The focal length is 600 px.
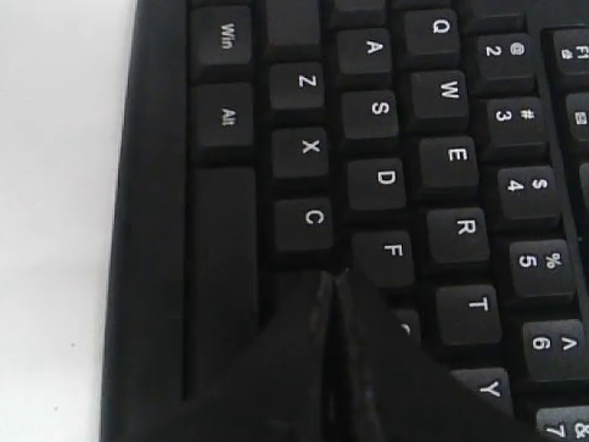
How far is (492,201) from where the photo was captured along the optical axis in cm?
15.0

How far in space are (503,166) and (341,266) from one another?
0.049 m

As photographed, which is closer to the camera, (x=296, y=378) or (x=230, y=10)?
(x=296, y=378)

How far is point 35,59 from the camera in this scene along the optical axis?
0.185 m

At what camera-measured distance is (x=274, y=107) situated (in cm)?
15.7

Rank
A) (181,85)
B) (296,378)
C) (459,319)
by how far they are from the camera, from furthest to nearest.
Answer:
(181,85) > (459,319) > (296,378)

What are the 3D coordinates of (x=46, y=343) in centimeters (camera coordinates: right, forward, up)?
(-6.5, 16.6, -3.2)

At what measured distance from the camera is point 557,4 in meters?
0.163

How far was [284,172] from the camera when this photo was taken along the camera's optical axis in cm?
15.3

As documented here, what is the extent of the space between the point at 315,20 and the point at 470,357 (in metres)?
0.097

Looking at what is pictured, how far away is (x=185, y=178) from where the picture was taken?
159 mm

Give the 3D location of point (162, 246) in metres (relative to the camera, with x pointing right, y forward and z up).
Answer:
(-0.033, 0.156, -0.006)

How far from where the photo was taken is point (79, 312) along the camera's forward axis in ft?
0.550

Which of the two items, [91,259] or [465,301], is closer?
[465,301]

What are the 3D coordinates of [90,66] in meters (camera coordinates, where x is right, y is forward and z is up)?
(-0.062, 0.183, 0.047)

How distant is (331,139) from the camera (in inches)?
6.17

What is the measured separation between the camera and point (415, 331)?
0.467 feet

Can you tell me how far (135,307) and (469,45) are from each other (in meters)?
0.112

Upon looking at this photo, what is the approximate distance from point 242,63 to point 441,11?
57mm

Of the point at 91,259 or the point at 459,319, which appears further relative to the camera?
the point at 91,259

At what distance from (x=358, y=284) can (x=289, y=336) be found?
2.4 centimetres

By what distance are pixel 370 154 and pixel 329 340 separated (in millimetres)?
71

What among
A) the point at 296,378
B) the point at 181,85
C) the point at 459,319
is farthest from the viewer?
the point at 181,85
